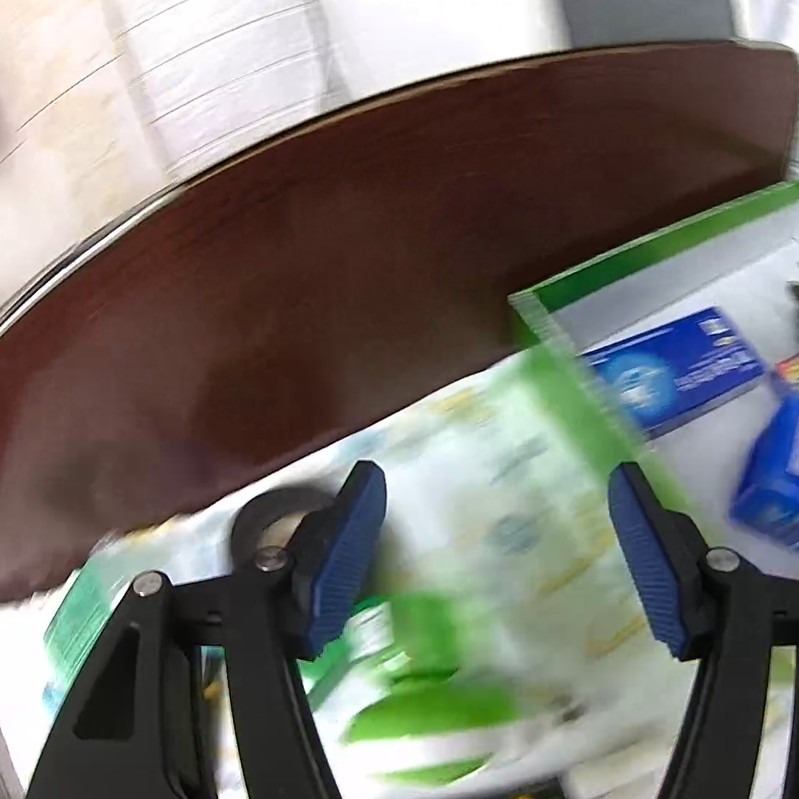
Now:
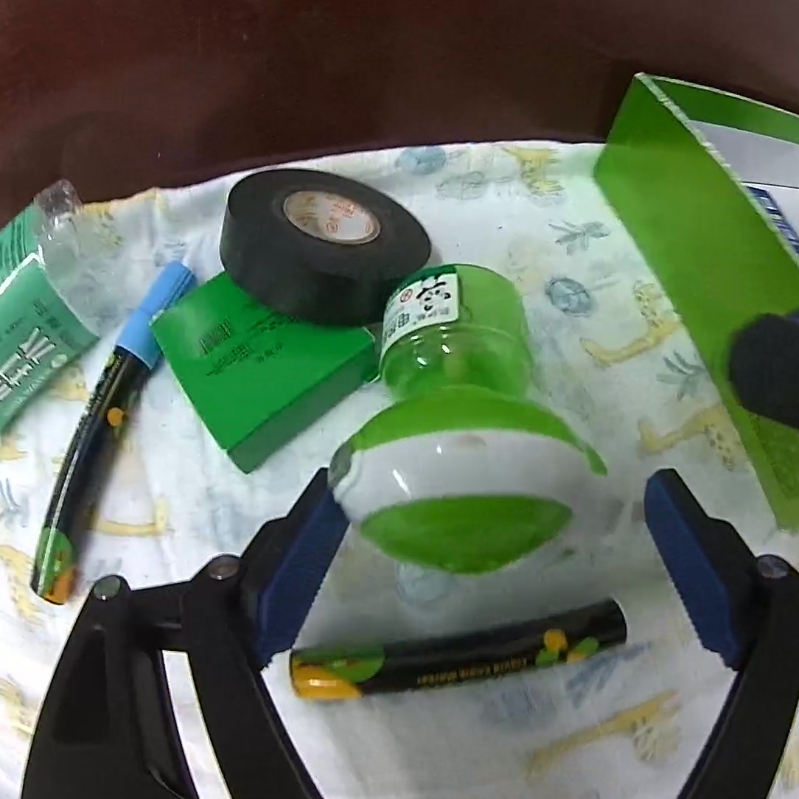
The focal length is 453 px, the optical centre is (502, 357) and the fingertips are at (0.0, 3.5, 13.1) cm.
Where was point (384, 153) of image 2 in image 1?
[331, 448]
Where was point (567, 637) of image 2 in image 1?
out of view
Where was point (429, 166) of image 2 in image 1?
[369, 448]
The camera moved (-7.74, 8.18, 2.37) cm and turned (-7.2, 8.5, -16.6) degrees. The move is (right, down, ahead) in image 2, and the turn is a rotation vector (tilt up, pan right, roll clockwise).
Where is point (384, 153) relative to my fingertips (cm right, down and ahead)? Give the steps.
Same point in image 1: (331, 448)
Lens distortion: too large to triangulate
Depth by eye ≈ 18.6 cm
Right of the camera ≈ -5.4 cm
Down from the camera ≈ -9.2 cm
From the fingertips = (right, down, depth) − fingertips = (-5.4, -9.2, 18.6) − (0.0, 3.5, 13.1) = (-5.4, -12.7, 5.5) cm
Between the fingers? no
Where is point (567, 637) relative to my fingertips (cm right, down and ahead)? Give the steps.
Same point in image 1: out of view, so can't triangulate
Depth by eye ≈ 11.2 cm
Right of the camera ≈ 1.9 cm
Down from the camera ≈ 8.1 cm
From the fingertips = (right, down, depth) − fingertips = (1.9, 8.1, 11.2) − (0.0, 3.5, 13.1) = (1.9, 4.6, -1.9) cm
Between the fingers? no
